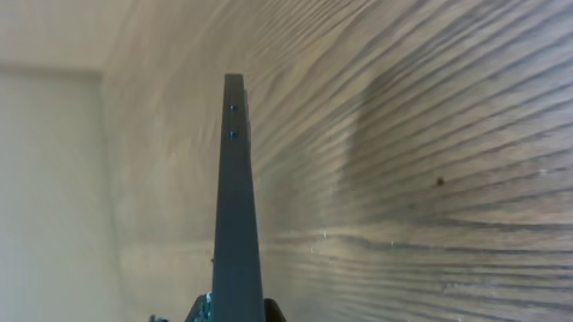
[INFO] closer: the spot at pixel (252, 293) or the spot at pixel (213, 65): the spot at pixel (252, 293)
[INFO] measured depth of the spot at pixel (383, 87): 0.220 m
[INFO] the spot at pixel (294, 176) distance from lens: 0.287 m
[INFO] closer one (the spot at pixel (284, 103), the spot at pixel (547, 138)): the spot at pixel (547, 138)
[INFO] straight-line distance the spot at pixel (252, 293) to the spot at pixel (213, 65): 0.338 m
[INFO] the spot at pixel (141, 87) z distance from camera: 0.571 m
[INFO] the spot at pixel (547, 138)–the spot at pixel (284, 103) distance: 0.170 m
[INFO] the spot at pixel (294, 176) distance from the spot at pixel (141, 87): 0.382 m
